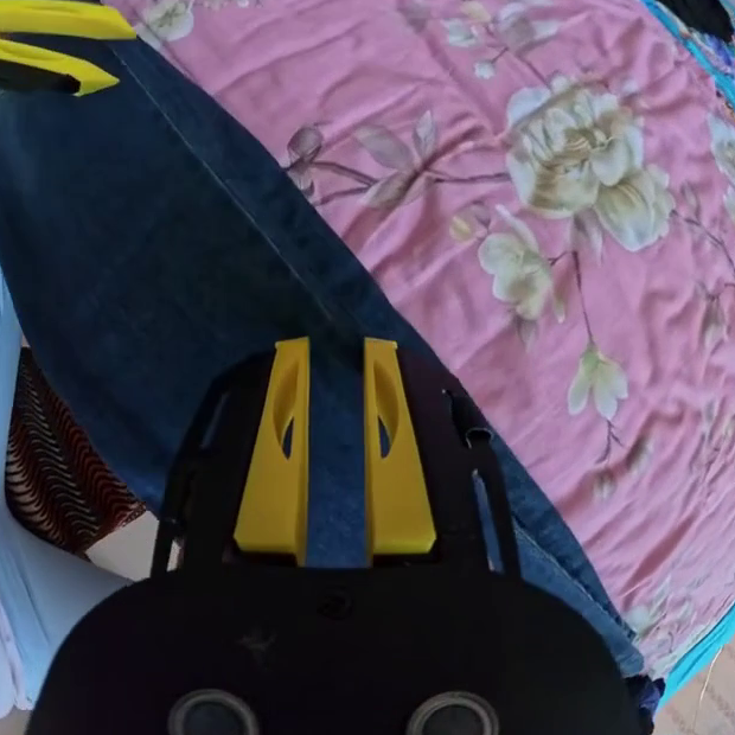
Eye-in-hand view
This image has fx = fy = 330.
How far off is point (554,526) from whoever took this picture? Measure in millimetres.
213 mm

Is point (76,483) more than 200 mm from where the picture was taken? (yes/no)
yes

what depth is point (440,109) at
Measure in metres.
0.200 m

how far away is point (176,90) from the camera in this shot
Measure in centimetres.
17.4 cm

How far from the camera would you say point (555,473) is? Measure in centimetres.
21.1 cm

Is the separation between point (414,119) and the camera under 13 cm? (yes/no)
no

